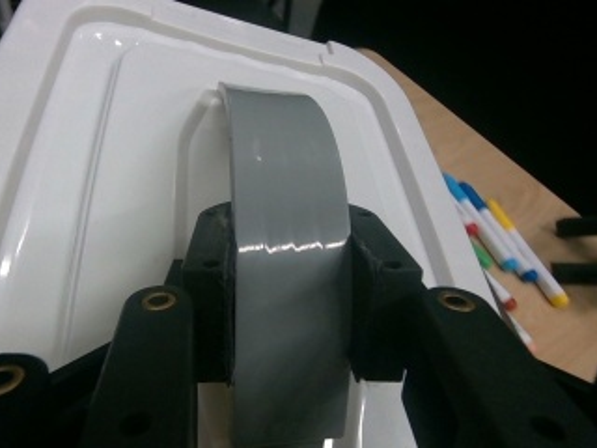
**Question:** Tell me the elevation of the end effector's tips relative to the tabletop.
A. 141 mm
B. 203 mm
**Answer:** B.

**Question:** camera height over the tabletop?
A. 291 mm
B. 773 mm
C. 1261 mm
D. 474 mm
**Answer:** A.

